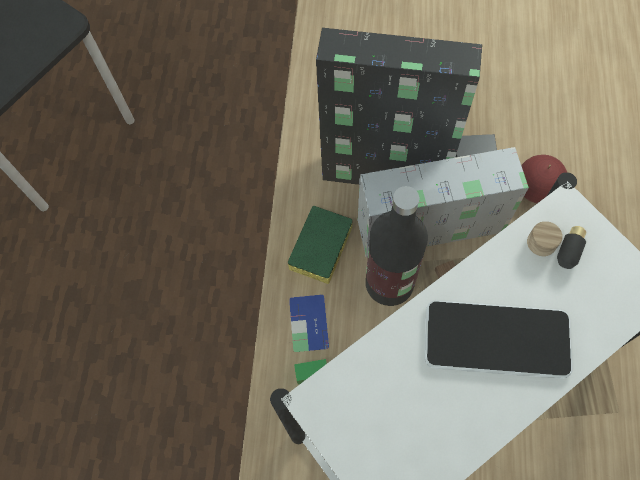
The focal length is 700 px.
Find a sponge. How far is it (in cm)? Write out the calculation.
Location: (320, 244)
Endpoints: (307, 275), (333, 212)
Size in the image = sqrt((333 - 307)^2 + (275 - 212)^2) = 68 px
Real size: about 11.0 cm
Distance = focal length * real size / size in the image = 700 * 11.0 / 68 = 113.2 cm
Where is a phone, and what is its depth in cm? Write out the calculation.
Location: (498, 339)
Endpoints: (425, 334), (571, 344)
Size in the image = sqrt((571 - 425)^2 + (344 - 334)^2) = 146 px
Real size: about 14.9 cm
Distance = focal length * real size / size in the image = 700 * 14.9 / 146 = 71.4 cm
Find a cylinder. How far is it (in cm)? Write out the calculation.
Location: (544, 238)
Endpoints: (534, 252), (555, 224)
Size in the image = sqrt((555 - 534)^2 + (252 - 224)^2) = 35 px
Real size: about 3.7 cm
Distance = focal length * real size / size in the image = 700 * 3.7 / 35 = 74.0 cm
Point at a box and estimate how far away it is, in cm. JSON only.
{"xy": [449, 195], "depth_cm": 96.3}
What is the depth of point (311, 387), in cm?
71.5
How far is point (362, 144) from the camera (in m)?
1.030
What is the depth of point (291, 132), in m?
1.194
